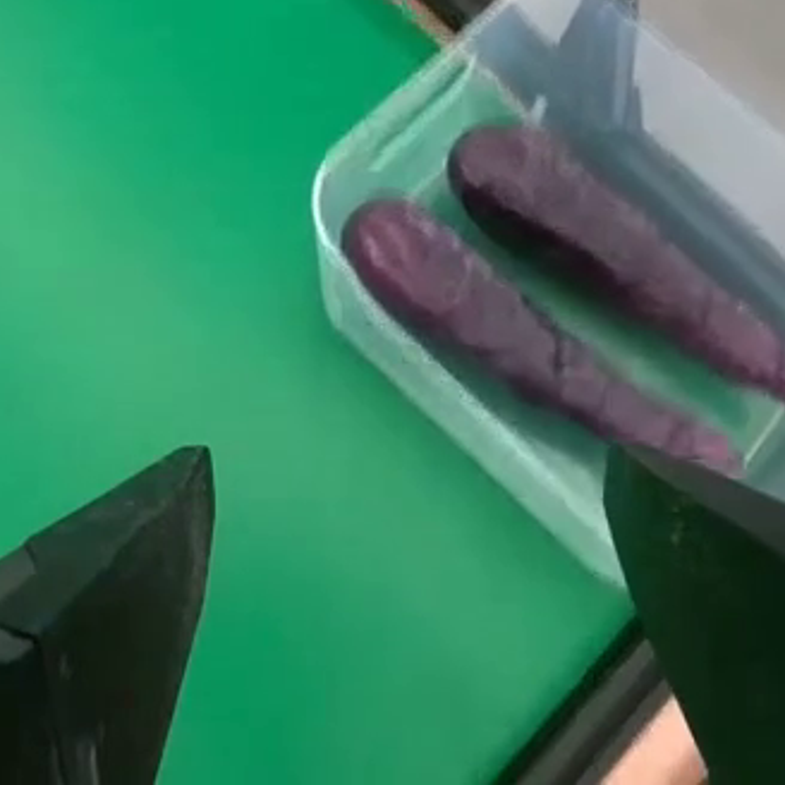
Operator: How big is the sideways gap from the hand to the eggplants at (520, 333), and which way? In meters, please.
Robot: right: 0.059 m
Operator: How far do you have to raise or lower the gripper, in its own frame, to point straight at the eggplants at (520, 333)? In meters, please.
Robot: down: 0.034 m
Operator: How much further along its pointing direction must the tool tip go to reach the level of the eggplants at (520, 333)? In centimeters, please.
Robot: 16.5 cm
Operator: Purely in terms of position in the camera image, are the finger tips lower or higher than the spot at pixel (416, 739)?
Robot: higher
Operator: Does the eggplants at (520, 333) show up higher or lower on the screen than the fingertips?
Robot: higher
